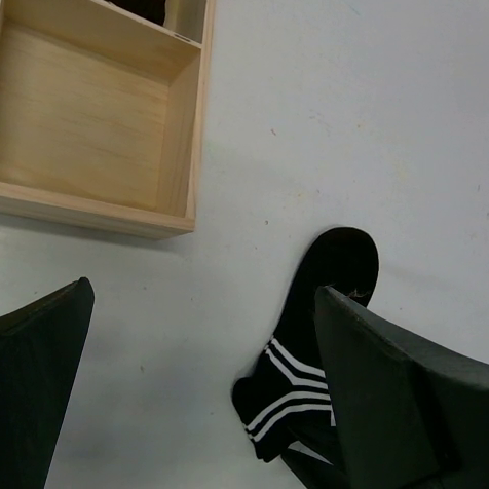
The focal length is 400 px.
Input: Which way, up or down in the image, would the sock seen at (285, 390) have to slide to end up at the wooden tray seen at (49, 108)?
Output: up
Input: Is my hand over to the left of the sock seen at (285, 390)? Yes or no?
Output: yes
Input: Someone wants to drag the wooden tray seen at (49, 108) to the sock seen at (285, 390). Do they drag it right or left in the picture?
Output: right
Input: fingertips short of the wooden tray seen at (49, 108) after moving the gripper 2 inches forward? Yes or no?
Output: yes
